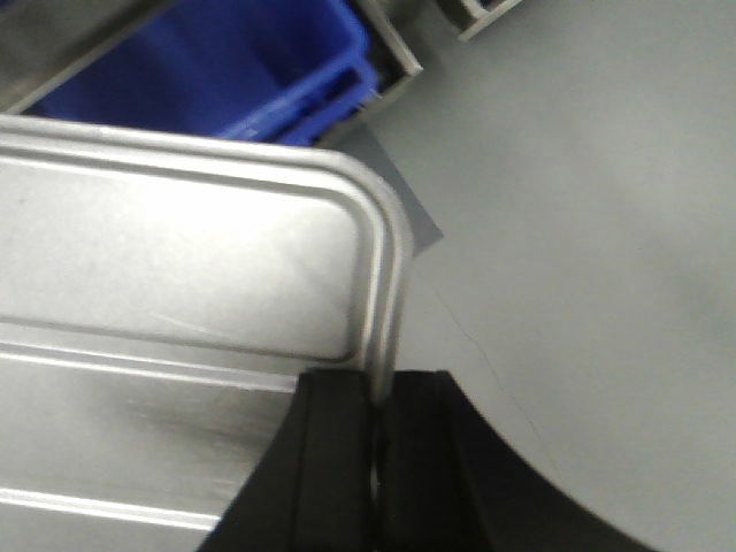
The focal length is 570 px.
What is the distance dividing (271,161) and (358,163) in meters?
0.017

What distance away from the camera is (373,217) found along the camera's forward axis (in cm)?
11.3

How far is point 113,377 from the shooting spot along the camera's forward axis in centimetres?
13.0

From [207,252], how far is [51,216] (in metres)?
0.034

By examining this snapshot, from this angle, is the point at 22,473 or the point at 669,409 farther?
the point at 669,409

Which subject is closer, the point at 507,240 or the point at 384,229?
the point at 384,229

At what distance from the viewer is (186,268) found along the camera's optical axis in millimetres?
118

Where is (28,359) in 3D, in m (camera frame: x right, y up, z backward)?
(-0.076, -0.023, -0.130)

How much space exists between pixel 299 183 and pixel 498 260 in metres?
0.896

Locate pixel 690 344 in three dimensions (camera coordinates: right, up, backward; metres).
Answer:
(0.542, -0.146, -0.968)

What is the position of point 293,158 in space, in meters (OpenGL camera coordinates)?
(-0.014, 0.020, -0.112)

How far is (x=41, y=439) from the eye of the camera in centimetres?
14.3

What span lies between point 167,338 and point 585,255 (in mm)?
947

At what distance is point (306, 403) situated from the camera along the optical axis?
0.099 meters

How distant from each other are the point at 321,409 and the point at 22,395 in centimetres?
8.4

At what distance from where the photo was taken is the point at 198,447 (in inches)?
5.37

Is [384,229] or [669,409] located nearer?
[384,229]

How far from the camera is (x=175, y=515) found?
150mm

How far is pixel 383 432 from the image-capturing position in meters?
0.093

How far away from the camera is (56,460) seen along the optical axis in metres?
0.146

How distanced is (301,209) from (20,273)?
0.205ft
